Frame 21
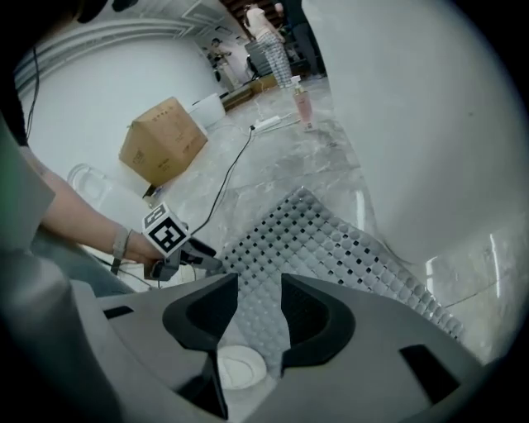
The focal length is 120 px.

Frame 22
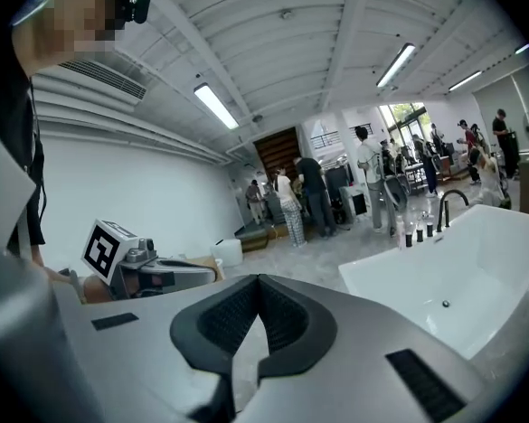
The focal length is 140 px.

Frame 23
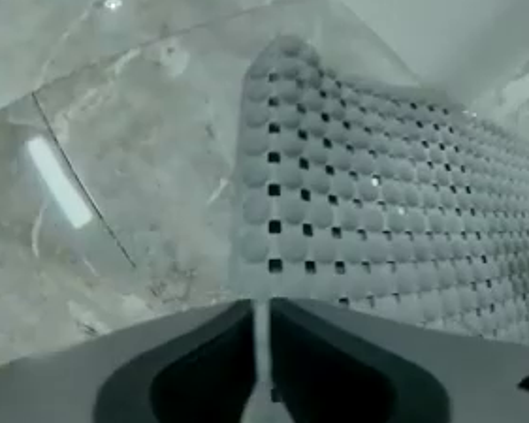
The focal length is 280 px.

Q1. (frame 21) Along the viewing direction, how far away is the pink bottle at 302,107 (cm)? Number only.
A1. 42.9

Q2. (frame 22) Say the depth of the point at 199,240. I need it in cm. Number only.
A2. 244.0

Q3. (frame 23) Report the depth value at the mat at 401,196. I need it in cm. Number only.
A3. 26.4

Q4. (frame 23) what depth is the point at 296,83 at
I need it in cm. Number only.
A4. 25.0

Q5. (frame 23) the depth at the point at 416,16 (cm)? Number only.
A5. 30.5

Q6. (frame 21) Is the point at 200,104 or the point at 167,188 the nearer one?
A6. point at 167,188

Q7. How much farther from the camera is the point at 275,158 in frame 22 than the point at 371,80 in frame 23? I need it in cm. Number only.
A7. 370.5

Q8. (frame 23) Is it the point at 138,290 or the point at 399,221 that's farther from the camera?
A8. point at 399,221

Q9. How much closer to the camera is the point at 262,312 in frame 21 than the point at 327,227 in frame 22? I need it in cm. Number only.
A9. 234.3

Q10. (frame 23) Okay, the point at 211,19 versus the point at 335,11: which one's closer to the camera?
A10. point at 211,19

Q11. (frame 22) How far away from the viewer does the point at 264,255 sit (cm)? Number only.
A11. 266.0

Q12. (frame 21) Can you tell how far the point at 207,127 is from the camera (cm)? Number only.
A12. 193.9

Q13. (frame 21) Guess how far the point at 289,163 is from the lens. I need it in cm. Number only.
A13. 45.5

